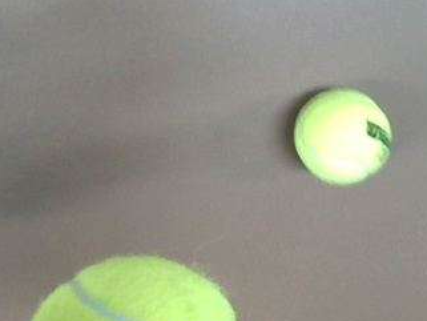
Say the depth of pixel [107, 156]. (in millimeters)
419 millimeters, roughly.
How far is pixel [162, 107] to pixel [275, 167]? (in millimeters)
Straight line: 106 millimeters.
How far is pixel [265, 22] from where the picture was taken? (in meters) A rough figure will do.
Somewhere near 0.39 meters.
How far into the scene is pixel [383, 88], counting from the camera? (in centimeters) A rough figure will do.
41 centimeters or so.
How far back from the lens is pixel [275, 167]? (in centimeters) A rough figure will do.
Pixel [275, 167] sits about 43 centimeters away.
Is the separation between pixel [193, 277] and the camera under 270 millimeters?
yep
